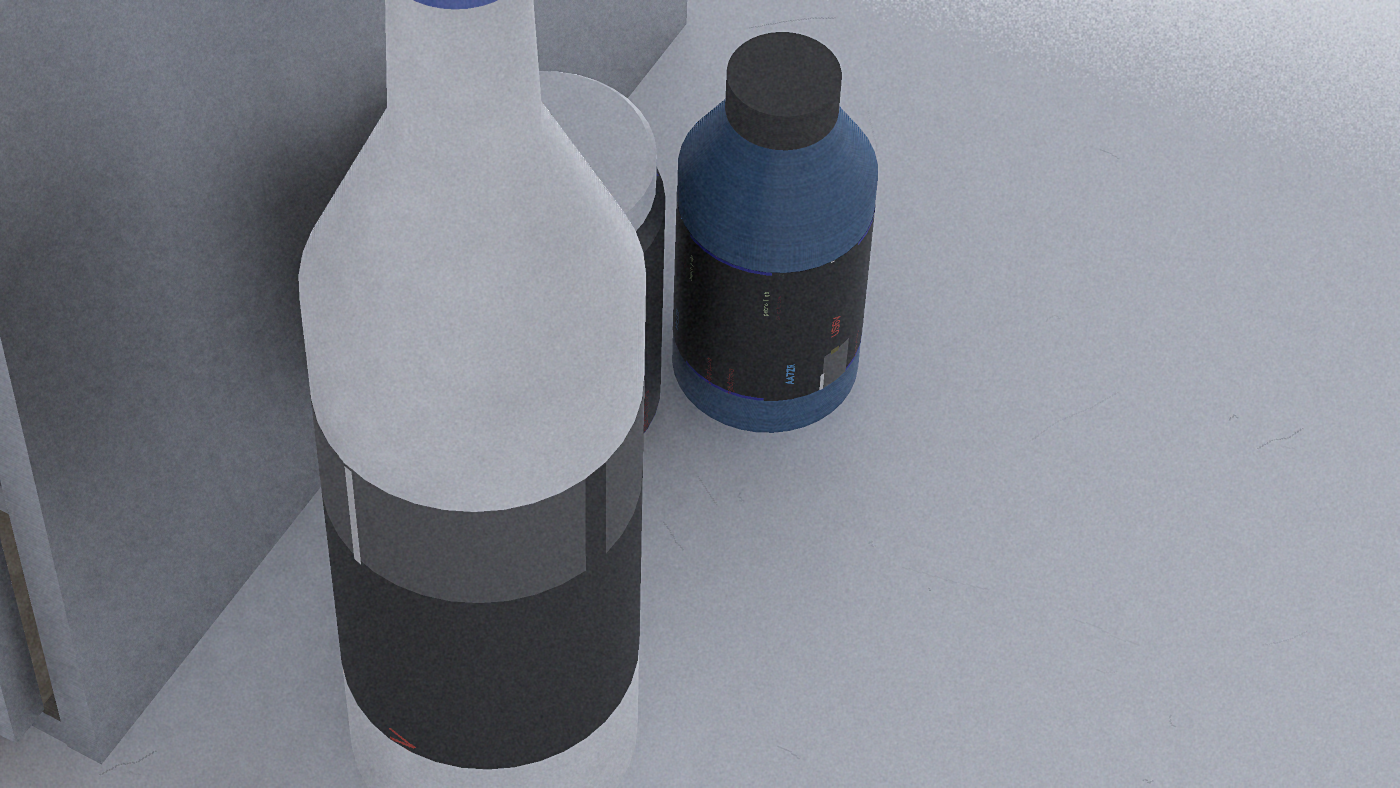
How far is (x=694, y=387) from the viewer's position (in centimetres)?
91.0

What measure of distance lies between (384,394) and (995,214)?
0.33 meters

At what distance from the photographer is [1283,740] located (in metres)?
0.85

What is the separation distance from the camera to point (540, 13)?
2.942 feet

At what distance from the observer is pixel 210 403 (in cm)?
80.8

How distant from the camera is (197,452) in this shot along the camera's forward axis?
81.3cm

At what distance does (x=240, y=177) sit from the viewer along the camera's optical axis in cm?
77.0

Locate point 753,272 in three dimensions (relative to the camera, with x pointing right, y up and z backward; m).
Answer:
(0.014, 0.032, -0.855)

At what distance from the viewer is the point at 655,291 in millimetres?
860

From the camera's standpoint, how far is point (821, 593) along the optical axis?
87.8 cm

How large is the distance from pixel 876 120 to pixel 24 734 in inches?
12.68

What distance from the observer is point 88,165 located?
27.59 inches

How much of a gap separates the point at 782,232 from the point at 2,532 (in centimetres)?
21.6

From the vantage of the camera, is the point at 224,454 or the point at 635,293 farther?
the point at 224,454

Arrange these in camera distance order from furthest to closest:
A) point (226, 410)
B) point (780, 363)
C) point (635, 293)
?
1. point (780, 363)
2. point (226, 410)
3. point (635, 293)

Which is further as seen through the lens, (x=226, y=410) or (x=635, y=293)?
(x=226, y=410)

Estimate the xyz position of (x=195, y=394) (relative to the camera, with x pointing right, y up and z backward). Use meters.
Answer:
(-0.125, 0.000, -0.798)

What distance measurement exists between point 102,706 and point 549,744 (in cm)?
12.1

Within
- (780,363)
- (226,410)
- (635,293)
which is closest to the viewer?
(635,293)

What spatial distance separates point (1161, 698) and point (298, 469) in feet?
0.79

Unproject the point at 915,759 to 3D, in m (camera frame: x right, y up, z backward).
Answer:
(0.057, -0.096, -0.847)

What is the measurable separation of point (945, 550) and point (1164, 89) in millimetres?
191

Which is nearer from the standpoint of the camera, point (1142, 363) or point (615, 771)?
point (615, 771)
